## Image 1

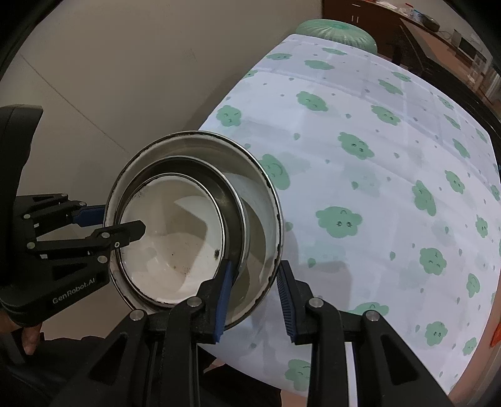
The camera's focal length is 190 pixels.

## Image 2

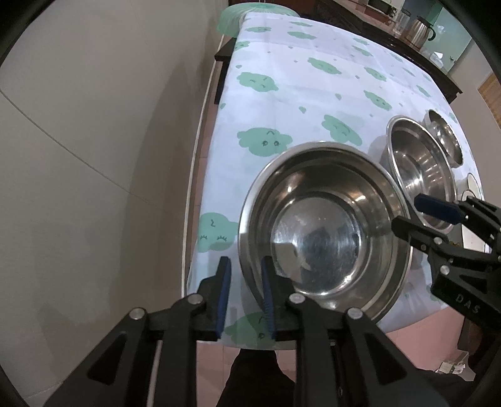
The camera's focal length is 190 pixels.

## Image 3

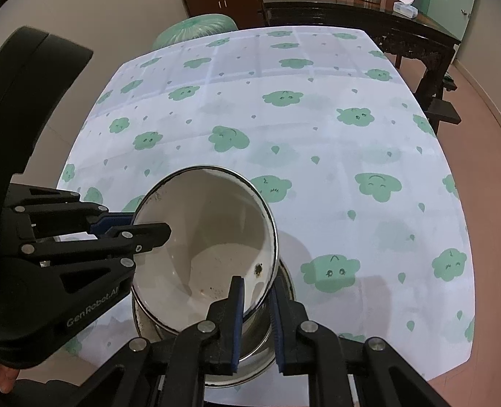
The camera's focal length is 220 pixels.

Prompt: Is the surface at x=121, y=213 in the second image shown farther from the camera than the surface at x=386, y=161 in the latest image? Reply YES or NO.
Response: YES

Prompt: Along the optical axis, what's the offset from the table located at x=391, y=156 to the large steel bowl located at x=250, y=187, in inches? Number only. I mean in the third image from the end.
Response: -4.5

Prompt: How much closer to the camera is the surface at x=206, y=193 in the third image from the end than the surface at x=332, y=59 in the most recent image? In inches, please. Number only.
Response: 9.9

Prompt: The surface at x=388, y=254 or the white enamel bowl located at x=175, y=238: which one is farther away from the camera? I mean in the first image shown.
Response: surface at x=388, y=254

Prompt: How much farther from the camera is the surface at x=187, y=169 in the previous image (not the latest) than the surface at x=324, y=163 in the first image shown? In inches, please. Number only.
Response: 23.1

